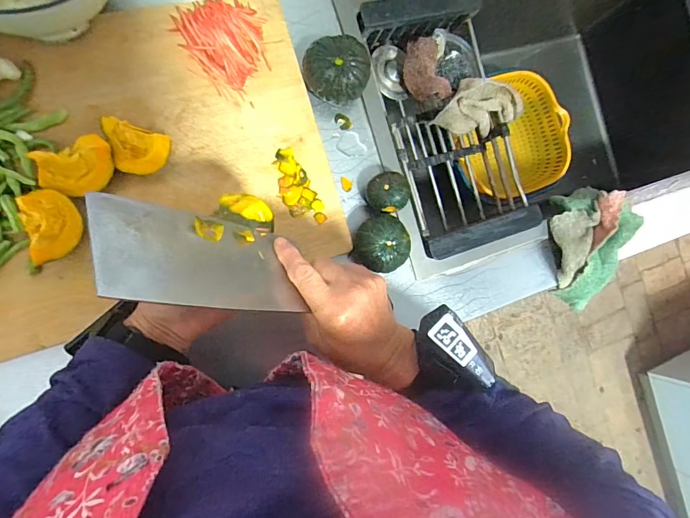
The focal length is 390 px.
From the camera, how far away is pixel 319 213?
492mm

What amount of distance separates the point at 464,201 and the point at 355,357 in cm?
42.0

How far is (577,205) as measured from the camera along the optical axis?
599 mm

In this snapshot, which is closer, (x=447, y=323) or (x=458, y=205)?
(x=447, y=323)

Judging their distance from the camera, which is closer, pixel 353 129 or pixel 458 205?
pixel 353 129

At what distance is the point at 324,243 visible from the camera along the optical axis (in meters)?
0.481

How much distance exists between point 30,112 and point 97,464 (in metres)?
0.413

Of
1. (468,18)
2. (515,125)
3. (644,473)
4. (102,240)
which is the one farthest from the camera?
(644,473)

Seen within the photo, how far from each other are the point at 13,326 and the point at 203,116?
308 mm

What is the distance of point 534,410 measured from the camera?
0.318m

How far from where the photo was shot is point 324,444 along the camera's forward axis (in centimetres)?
18.2

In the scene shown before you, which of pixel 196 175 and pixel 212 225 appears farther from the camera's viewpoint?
pixel 196 175

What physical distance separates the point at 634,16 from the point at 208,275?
3.220 ft

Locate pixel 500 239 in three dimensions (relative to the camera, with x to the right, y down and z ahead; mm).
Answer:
(233, -29, 575)

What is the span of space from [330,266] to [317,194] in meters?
0.183

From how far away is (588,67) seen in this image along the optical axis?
882 mm

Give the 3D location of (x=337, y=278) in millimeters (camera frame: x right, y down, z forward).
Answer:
(-6, 16, 319)

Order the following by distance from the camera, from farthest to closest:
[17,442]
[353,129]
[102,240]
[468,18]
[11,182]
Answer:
[468,18]
[353,129]
[11,182]
[17,442]
[102,240]

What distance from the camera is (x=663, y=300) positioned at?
1.794m

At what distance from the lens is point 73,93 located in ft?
1.428

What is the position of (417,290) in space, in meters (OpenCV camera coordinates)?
(0.102, 0.044, 0.537)

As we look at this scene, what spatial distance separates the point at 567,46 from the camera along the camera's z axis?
89.7cm

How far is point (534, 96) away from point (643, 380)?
156.6cm
